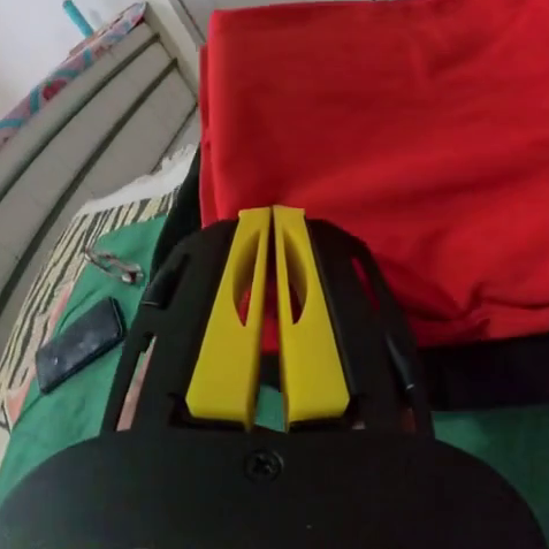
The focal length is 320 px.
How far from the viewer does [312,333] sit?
3.23 inches

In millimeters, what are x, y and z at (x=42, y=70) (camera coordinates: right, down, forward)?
(-1826, -1487, 1770)

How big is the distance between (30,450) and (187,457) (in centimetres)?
50.3

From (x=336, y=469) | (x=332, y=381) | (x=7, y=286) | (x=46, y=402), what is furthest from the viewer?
(x=7, y=286)

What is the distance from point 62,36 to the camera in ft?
4.981

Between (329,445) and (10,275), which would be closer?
(329,445)

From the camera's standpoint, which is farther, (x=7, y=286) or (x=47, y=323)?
(x=7, y=286)

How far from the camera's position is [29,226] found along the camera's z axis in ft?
3.257

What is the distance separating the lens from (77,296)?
48.0 centimetres

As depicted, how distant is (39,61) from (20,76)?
33.4cm

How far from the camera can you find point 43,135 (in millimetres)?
1000

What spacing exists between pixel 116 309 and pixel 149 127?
1.432 meters

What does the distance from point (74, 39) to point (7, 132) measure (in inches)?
51.55

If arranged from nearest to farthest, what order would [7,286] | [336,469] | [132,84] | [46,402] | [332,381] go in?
1. [336,469]
2. [332,381]
3. [46,402]
4. [7,286]
5. [132,84]

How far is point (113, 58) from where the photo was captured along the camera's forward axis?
4.107 feet

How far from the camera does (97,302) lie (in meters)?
0.458

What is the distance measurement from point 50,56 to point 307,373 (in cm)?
278.3

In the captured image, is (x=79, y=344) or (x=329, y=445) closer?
(x=329, y=445)

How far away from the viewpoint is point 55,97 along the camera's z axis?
1.019 m

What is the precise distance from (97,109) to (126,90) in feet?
0.756

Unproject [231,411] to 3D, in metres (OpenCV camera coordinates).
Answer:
(-0.009, 0.030, 0.067)

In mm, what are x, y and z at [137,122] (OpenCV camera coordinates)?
(-707, -754, 1438)

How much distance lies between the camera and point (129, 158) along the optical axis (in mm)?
1414
